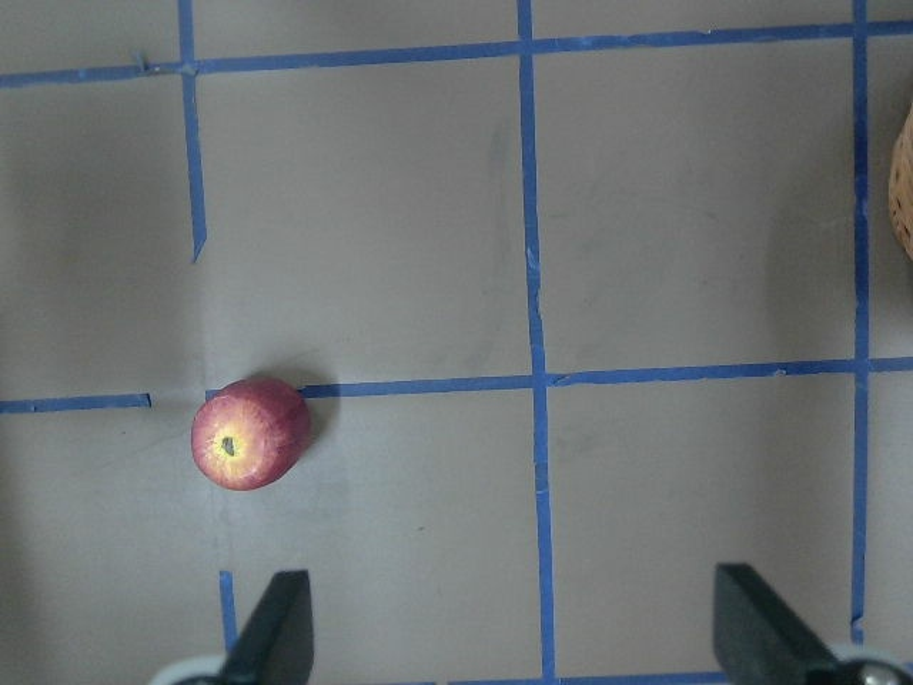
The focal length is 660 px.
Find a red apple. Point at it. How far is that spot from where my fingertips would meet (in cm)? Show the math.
Where the fingertips would meet: at (508, 581), depth ≈ 16.0 cm
Red apple: at (251, 428), depth ≈ 43.3 cm
Ahead = object depth - fingertip depth = 43.3 - 16.0 = 27.3 cm
Right of the fingertips ≈ -14.7 cm
Down from the fingertips ≈ -0.1 cm
Total distance = √(ahead² + right² + down²) = √(27.3² + (-14.7)² + (-0.1)²) = 31.0 cm
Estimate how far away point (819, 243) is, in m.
0.477
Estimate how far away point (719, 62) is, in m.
0.466
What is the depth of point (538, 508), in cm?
50.1
